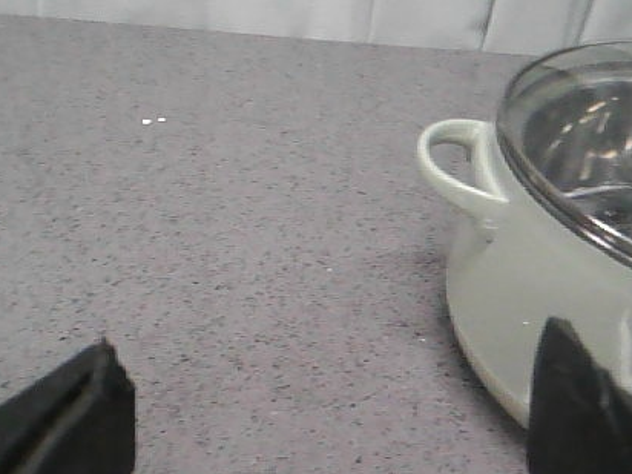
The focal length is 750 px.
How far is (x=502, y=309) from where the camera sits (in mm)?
344

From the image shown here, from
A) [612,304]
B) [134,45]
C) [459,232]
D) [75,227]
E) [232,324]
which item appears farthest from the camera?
[134,45]

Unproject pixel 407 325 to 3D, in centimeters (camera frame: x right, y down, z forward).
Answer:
(5.3, 5.2, 43.6)

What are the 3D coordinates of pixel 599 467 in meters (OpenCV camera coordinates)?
(0.035, 0.028, 0.092)

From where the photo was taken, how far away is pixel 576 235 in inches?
11.67

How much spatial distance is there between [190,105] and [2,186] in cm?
16.8

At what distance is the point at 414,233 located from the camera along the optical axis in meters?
0.506

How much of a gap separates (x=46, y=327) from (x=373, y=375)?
18.0 cm

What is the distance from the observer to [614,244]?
0.934 ft

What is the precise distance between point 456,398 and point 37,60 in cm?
47.7

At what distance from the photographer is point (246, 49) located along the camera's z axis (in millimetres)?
713

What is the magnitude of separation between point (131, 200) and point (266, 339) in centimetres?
15.8

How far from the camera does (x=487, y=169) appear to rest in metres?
0.352

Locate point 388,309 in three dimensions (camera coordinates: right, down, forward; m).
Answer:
(0.043, 0.043, 0.447)

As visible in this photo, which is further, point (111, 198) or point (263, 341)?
point (111, 198)

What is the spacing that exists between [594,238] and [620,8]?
1.707ft

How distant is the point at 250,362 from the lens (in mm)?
407

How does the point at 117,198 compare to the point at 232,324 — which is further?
the point at 117,198

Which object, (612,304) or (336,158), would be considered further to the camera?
(336,158)

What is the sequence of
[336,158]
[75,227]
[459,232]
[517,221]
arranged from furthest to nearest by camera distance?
[336,158]
[75,227]
[459,232]
[517,221]

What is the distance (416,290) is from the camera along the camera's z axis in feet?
1.510

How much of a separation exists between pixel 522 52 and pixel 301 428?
1.684ft

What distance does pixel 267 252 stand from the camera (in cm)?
48.1
